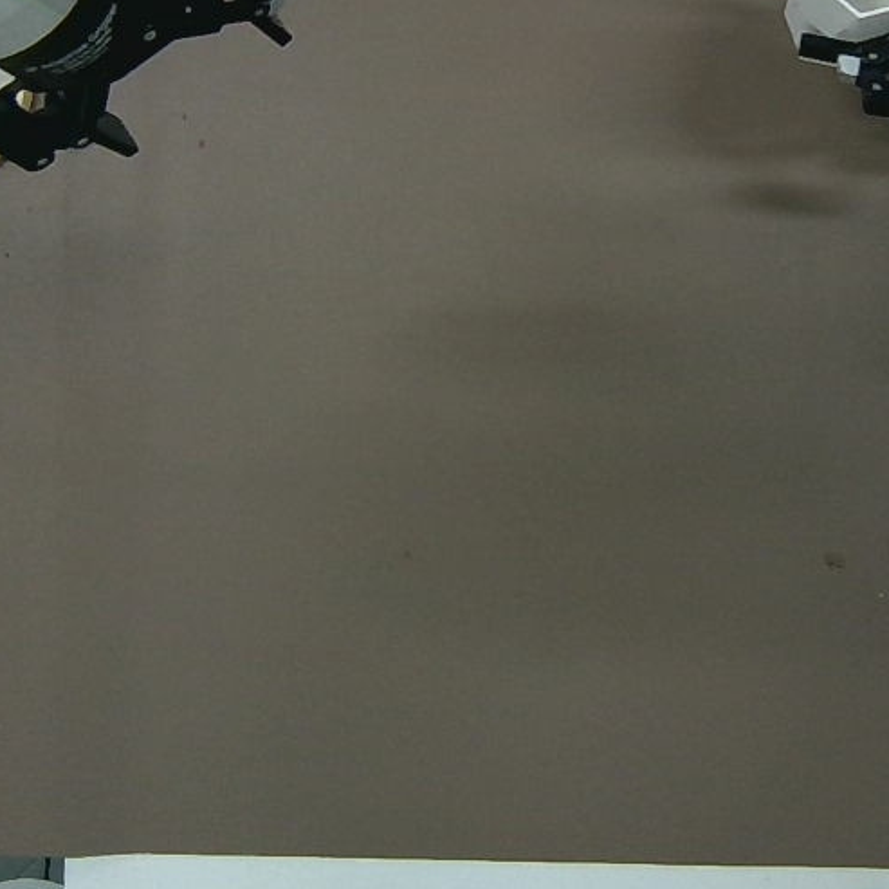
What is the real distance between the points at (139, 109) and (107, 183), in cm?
5.7
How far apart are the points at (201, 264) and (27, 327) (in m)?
0.125
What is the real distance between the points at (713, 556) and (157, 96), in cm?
50.3
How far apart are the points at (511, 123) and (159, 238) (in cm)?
25.6
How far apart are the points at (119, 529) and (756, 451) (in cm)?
43.6
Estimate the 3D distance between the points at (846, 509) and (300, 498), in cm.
37.5
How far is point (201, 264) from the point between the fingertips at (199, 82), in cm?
27.7
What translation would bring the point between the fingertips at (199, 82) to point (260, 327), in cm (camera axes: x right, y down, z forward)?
-4.1, 12.8, 24.6
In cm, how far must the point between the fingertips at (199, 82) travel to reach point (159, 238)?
28.2
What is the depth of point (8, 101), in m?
0.512
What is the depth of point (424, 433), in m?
0.844
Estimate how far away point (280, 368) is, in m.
0.845
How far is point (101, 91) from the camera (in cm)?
52.3
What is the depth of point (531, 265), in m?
0.852
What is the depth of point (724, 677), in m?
0.834
